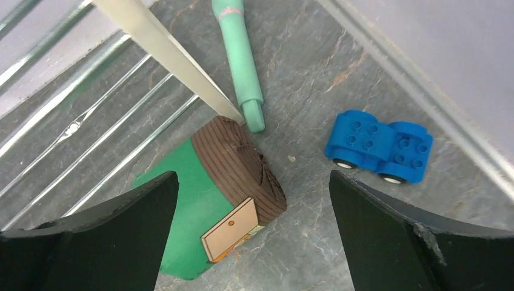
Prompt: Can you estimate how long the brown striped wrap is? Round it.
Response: I'd say 4 in.

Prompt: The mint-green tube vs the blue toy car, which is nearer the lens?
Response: It's the blue toy car.

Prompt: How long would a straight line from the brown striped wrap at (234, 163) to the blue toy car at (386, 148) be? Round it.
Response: Roughly 6 in in a straight line.

